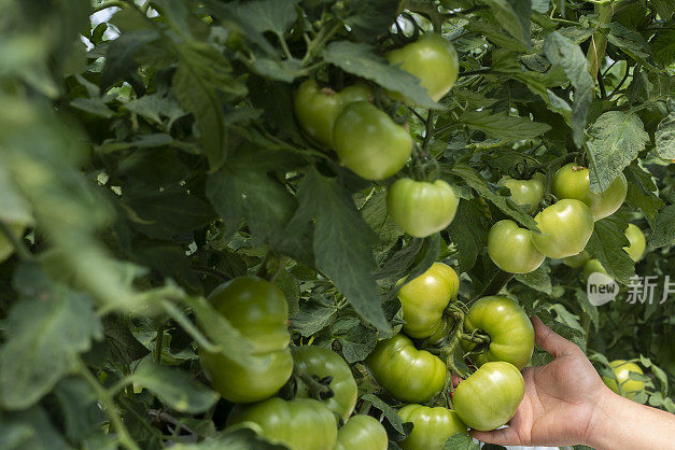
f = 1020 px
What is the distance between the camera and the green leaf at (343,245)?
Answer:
Roughly 81.8 cm.
